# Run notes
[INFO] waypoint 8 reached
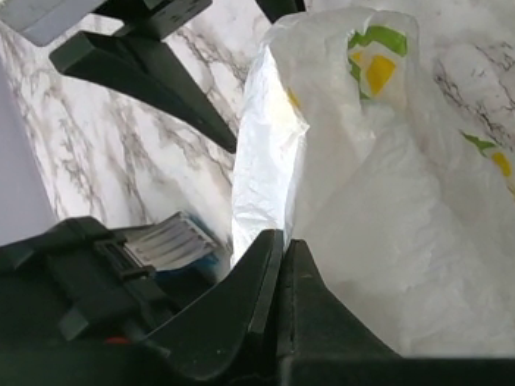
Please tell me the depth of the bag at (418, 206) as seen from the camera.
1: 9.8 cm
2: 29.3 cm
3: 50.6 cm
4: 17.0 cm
4
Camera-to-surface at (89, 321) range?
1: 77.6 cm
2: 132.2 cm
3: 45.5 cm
3
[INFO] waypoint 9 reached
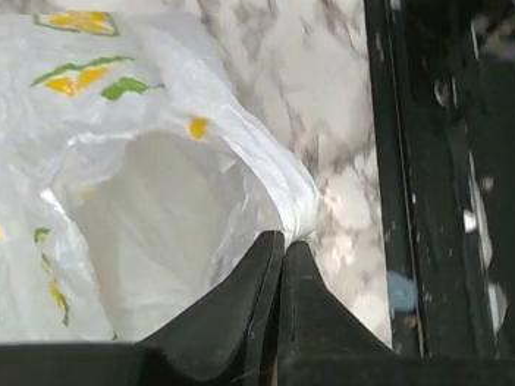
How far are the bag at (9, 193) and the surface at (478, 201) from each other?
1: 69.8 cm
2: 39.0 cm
2
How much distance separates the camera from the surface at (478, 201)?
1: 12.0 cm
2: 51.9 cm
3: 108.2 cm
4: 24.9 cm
2
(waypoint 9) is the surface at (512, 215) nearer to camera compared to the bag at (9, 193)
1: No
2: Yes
1
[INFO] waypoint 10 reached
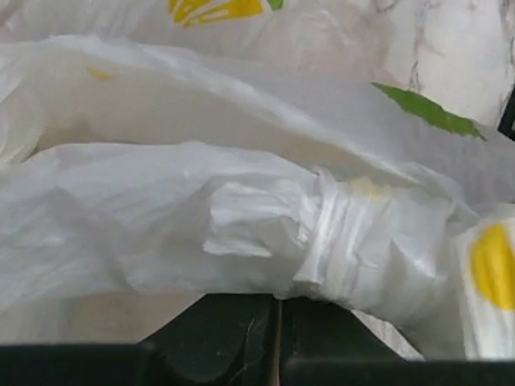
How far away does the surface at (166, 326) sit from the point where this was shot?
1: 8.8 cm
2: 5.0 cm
1
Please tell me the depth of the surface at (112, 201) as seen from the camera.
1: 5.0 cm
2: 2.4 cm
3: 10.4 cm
3
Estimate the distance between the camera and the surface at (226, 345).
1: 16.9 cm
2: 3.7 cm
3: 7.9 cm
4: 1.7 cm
3
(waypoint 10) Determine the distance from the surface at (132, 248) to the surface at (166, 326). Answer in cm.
2.2 cm.
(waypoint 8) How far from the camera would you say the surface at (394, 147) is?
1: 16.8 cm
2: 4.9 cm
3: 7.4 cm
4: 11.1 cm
1
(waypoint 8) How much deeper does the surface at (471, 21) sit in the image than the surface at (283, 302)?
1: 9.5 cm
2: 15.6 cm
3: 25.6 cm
3
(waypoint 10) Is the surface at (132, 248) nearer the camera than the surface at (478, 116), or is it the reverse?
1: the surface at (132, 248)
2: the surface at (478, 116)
1
